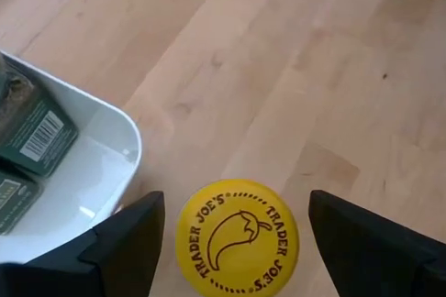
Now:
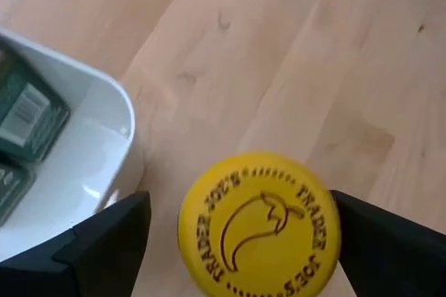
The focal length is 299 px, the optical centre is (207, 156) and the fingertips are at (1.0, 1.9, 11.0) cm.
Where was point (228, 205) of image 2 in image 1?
[214, 219]
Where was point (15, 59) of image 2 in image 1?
[42, 90]
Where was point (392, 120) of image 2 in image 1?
[358, 154]
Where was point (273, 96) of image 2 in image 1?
[257, 128]
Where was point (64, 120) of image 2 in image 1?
[72, 140]
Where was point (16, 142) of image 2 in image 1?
[34, 158]
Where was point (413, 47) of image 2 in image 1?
[377, 92]
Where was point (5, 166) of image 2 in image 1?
[21, 179]
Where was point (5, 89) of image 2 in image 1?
[32, 115]
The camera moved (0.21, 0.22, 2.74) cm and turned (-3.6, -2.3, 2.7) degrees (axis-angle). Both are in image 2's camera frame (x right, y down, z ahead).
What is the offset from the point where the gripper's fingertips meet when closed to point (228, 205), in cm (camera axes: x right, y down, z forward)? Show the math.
In image 1: (214, 219)
Lens distortion: small
Without the rotation = (214, 219) rotated by (3.6, 2.3, -2.7) degrees = (228, 199)
Parallax in y = 199 − 205 = -6 px, too small to triangulate
Estimated depth ≈ 8.6 cm
Right of the camera = (x − centre x) × depth ÷ focal length = (228 − 207) × 8.6 ÷ 299 = 0.6 cm
Down from the camera = (y − centre y) × depth ÷ focal length = (205 − 156) × 8.6 ÷ 299 = 1.4 cm
Offset = (right, down, depth) − fingertips = (0.6, 1.4, 8.6) − (1.0, 1.9, 11.0) = (-0.4, -0.5, -2.4) cm
Between the fingers? maybe
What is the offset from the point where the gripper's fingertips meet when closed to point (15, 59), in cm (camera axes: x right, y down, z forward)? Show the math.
In image 1: (42, 90)
Lens distortion: small
Without the rotation = (42, 90) rotated by (3.6, 2.3, -2.7) degrees = (52, 79)
Parallax in x = 52 − 15 = 37 px
Pixels from centre = 52 − 207 = -155 px
Depth = (focal length × move right − pixels from centre × move ahead) ÷ parallax = (299 × 0.21 − (-155) × 2.74) ÷ 37 = (62.79 − (-424.7)) ÷ 37 = 487.49 ÷ 37 = 13.2 cm
Right of the camera ≈ -8.6 cm
Down from the camera ≈ -4.4 cm
Offset = (right, down, depth) − fingertips = (-8.6, -4.4, 13.2) − (1.0, 1.9, 11.0) = (-9.6, -6.3, 2.2) cm
Between the fingers? no
